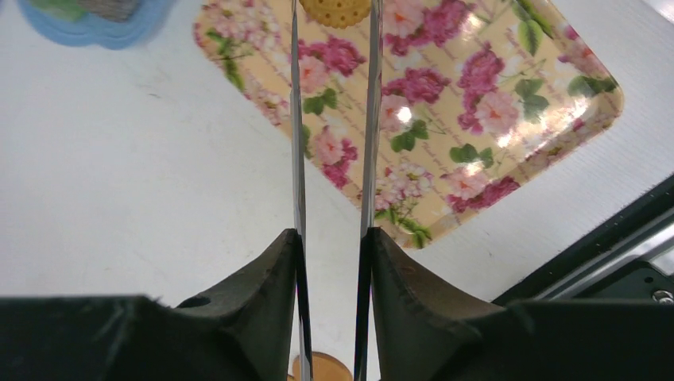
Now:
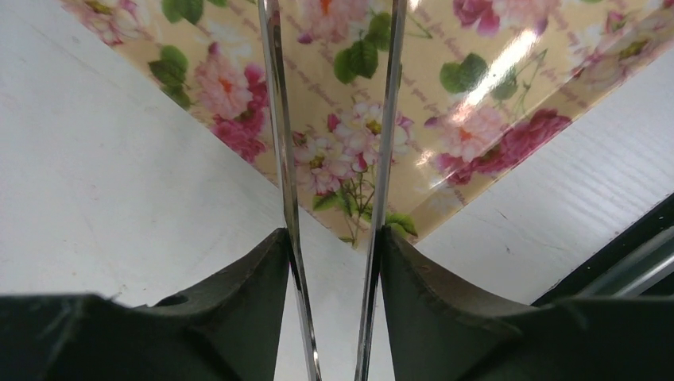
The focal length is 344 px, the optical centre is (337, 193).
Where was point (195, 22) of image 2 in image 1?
[318, 114]
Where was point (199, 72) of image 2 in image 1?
[316, 138]
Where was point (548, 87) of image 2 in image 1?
[511, 164]
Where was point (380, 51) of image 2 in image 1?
[416, 138]
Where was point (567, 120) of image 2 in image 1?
[518, 185]
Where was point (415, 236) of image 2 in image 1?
[430, 239]
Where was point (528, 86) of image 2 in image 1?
[500, 163]
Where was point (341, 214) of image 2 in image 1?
[388, 222]
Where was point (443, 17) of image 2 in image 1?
[452, 124]
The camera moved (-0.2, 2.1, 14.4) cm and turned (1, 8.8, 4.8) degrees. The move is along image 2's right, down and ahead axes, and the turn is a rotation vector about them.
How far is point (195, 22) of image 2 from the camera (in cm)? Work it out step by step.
In image 1: (318, 114)
Lens distortion: small
Without the rotation = (318, 114) rotated by (-1, -8.8, -4.8) degrees = (258, 123)
Parallax in y = 123 − 22 = 101 px
Pixels from centre = 123 − 193 = -70 px
Depth = (focal length × move down − pixels from centre × move ahead) ÷ parallax = (344 × 2.1 − (-70) × 14.4) ÷ 101 = (722.4 − (-1008)) ÷ 101 = 1730.4 ÷ 101 = 17.1 cm
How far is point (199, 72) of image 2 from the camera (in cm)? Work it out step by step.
In image 1: (316, 138)
Lens distortion: small
Without the rotation = (316, 138) rotated by (-1, -8.8, -4.8) degrees = (258, 147)
Parallax in y = 147 − 72 = 75 px
Pixels from centre = 147 − 193 = -46 px
Depth = (focal length × move down − pixels from centre × move ahead) ÷ parallax = (344 × 2.1 − (-46) × 14.4) ÷ 75 = (722.4 − (-662.4)) ÷ 75 = 1384.8 ÷ 75 = 18.5 cm
